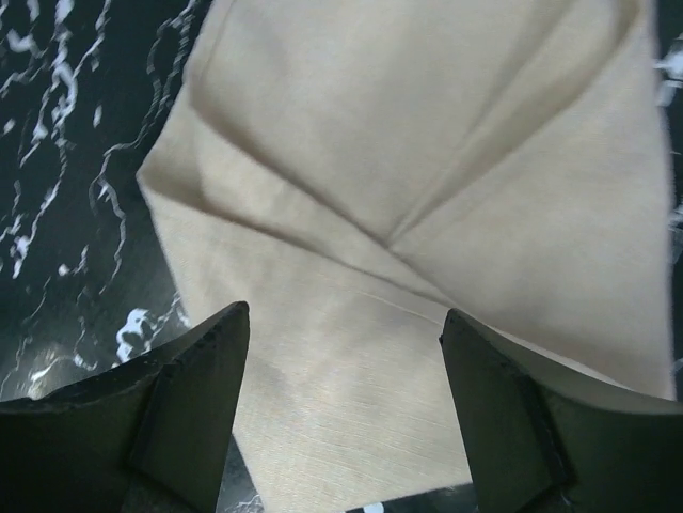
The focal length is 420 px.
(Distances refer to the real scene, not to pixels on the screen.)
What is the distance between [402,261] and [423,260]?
0.01m

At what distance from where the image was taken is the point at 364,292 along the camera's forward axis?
0.22 meters

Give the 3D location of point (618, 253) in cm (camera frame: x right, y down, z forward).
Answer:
(13.3, -0.4, 20.1)

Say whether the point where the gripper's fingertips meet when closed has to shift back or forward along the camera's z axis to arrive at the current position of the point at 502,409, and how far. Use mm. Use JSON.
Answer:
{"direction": "back", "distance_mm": 58}

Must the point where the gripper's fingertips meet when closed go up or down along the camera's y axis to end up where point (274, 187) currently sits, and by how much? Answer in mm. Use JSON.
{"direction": "up", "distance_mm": 58}

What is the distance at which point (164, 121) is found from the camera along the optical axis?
0.23 m

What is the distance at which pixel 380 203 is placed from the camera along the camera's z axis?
0.707ft

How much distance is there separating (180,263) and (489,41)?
19.8 centimetres

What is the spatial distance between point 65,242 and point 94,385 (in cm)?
21.5

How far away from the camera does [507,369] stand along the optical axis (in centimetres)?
8.9

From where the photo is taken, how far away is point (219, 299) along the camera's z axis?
237mm

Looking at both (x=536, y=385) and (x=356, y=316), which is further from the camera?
(x=356, y=316)

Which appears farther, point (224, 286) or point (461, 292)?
point (224, 286)

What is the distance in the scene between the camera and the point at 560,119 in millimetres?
198

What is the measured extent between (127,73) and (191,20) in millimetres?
47

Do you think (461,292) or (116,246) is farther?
(116,246)

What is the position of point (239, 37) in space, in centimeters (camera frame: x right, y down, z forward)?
(-5.4, -11.4, 21.2)

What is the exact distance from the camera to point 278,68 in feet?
0.70

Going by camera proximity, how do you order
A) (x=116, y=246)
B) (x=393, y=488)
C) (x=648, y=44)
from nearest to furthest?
1. (x=648, y=44)
2. (x=393, y=488)
3. (x=116, y=246)

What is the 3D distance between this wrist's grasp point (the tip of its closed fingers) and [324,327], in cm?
8.3

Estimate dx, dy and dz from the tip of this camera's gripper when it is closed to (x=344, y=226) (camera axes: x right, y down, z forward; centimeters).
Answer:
(0.1, -3.8, 7.1)

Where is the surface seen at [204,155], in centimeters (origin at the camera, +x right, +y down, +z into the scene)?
(-7.7, -5.7, 22.6)

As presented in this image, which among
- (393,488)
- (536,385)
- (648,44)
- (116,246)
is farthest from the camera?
(116,246)

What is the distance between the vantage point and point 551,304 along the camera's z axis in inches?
8.22

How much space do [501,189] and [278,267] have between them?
123 millimetres

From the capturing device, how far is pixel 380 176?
21.4cm

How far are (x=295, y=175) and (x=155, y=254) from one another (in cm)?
9.8
